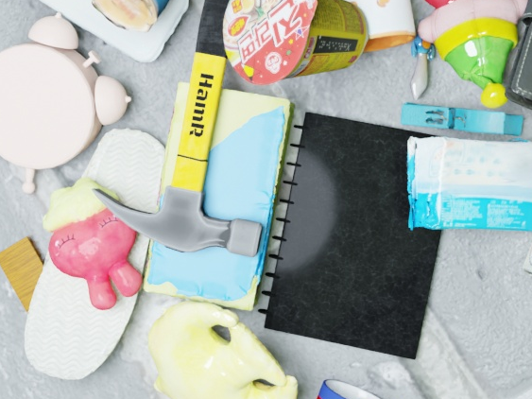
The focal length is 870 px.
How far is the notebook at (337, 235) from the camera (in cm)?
90.4
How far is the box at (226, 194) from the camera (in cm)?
89.6
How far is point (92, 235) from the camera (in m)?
0.85
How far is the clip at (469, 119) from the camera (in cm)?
85.4
